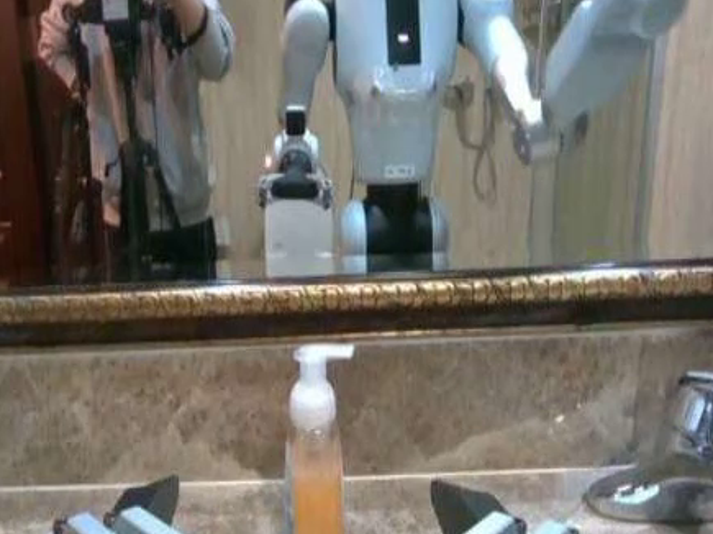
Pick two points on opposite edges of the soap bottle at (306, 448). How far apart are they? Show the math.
Actual size ≈ 4.7 cm
Edges: (287, 448), (341, 450)
Size in pixels = √((341 − 287)² + (450 − 448)²) = 54 px
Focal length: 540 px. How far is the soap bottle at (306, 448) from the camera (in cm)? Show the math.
Depth = focal length × actual size ÷ size in pixels = 540 × 4.7 ÷ 54 = 47.0 cm
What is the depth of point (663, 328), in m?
0.550
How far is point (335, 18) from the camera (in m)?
0.817
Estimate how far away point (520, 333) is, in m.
0.551
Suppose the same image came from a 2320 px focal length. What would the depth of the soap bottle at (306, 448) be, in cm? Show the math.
Depth = focal length × actual size ÷ size in pixels = 2320 × 4.7 ÷ 54 = 201.9 cm
